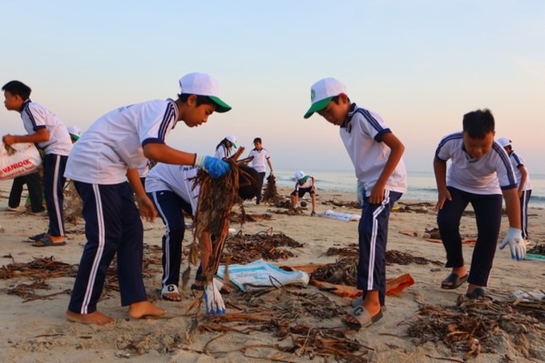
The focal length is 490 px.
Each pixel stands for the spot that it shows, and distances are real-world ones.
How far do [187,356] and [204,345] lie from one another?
0.58 ft

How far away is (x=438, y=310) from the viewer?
3779mm

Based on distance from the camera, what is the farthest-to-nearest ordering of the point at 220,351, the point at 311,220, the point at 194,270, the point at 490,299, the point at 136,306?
1. the point at 311,220
2. the point at 194,270
3. the point at 490,299
4. the point at 136,306
5. the point at 220,351

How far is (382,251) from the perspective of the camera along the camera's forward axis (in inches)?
143

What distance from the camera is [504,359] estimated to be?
2951 mm

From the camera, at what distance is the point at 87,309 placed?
3.29 m

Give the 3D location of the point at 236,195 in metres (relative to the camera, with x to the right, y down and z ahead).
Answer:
(-0.25, 0.10, 3.35)

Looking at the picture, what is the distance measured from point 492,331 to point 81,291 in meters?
2.79

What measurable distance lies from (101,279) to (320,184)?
43.6 metres

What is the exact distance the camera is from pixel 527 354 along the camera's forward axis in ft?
9.98

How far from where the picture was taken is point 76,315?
3.29m

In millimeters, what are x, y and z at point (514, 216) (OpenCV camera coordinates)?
(2017, 294, 4090)

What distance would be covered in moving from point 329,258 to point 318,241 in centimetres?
140

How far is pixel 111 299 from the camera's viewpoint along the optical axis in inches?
157

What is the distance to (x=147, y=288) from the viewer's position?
14.4ft

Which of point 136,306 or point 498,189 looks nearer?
point 136,306

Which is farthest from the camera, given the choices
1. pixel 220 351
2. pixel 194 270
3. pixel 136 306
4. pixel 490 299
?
pixel 194 270

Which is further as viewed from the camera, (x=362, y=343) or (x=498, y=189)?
(x=498, y=189)

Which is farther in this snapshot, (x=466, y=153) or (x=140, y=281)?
(x=466, y=153)

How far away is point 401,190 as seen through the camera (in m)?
3.79

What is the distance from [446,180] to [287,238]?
303cm

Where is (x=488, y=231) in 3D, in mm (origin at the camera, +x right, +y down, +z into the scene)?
(1961, 458, 4449)

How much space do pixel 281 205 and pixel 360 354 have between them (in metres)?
11.5
